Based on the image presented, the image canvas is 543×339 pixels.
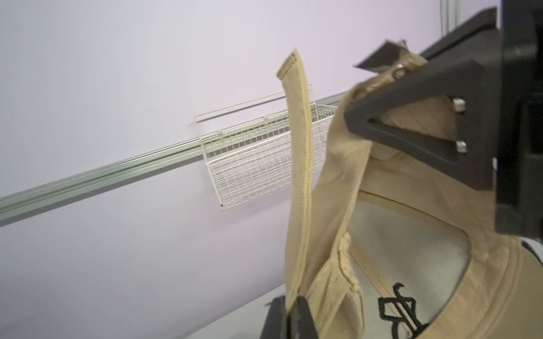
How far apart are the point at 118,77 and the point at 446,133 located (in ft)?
1.701

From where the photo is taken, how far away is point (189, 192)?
0.573 meters

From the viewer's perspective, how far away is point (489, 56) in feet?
0.278

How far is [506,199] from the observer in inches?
3.72

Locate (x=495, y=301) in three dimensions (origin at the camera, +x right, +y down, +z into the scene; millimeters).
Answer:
(161, 88, 176)

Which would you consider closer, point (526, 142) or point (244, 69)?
point (526, 142)

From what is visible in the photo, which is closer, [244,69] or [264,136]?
[244,69]

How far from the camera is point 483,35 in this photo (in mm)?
97

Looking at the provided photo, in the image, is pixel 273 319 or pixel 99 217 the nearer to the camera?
pixel 273 319

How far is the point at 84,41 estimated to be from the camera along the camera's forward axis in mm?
455

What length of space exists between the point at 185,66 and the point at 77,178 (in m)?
0.267

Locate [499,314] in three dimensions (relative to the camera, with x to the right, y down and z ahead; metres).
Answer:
(0.163, 0.096, 0.176)

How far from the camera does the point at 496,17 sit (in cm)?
10.1

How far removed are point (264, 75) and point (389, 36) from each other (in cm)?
33.4

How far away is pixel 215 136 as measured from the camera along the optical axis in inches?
20.88

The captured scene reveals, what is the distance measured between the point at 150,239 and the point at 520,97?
61.5 cm

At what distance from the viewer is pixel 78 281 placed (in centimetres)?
55.4

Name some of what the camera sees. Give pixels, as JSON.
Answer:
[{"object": "strap", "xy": [298, 161]}, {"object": "buckle", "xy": [382, 57]}]
